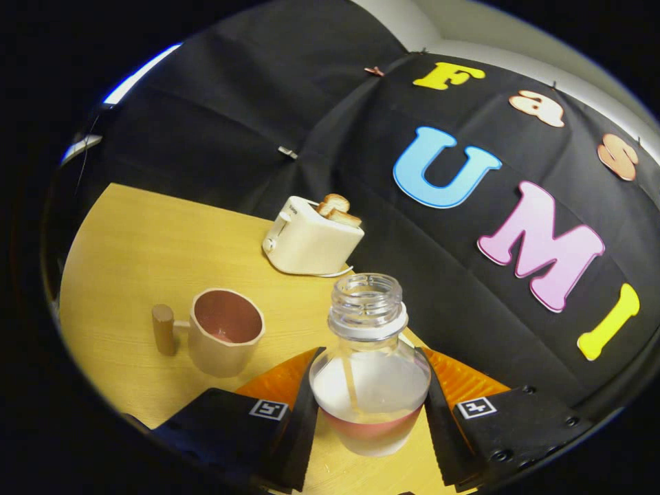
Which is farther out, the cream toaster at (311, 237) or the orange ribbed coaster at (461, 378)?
the cream toaster

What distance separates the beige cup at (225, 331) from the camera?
~23.8 centimetres

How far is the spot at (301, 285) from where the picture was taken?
~52.2 centimetres

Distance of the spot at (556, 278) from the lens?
~36.4 centimetres

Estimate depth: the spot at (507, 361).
~40.2 centimetres

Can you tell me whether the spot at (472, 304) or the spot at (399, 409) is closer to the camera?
the spot at (399, 409)

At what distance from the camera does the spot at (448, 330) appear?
~53.1 centimetres

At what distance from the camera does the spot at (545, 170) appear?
~40.5 centimetres

